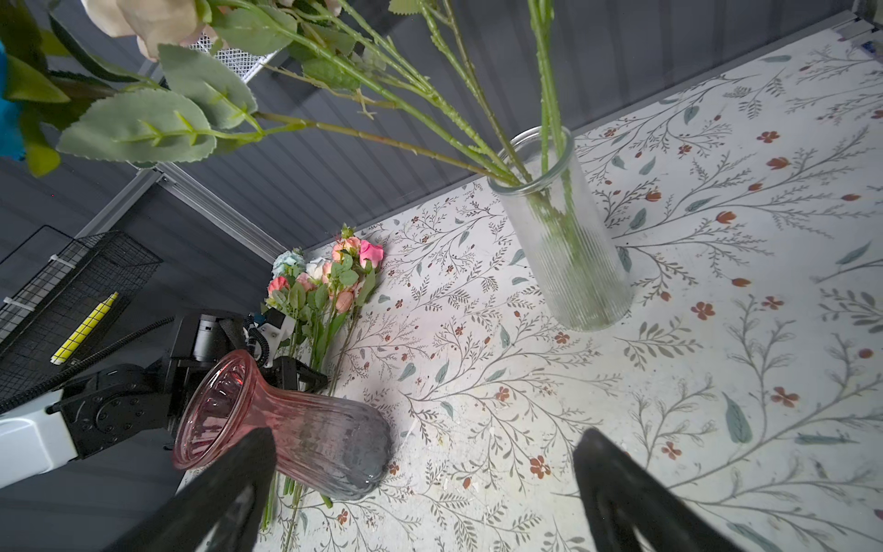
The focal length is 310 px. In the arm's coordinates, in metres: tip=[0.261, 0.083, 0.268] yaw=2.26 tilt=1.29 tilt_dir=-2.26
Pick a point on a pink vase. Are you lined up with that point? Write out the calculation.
Pink vase: at (329, 434)
Going straight down, the gripper lands at: (595, 530)
Gap right in the image: about -0.224 m
Gap up in the image: about 0.084 m
Image right, in the arm's axes = (cos(yaw), sin(yaw)) = (cos(2.26), sin(2.26)) = (-0.636, 0.772)
Image up, in the arm's axes = (-sin(yaw), cos(yaw)) = (-0.772, -0.636)
Move = gap right * image right + gap up * image up = -0.224 * (-0.636, 0.772) + 0.084 * (-0.772, -0.636) = (0.078, -0.226) m
Target = tip + move = (0.261, 0.083) + (0.078, -0.226) = (0.339, -0.143) m
Distance to move = sqrt(0.078^2 + (-0.226)^2) = 0.239 m
Lined up (within 0.02 m)? 0.239 >= 0.02, so no
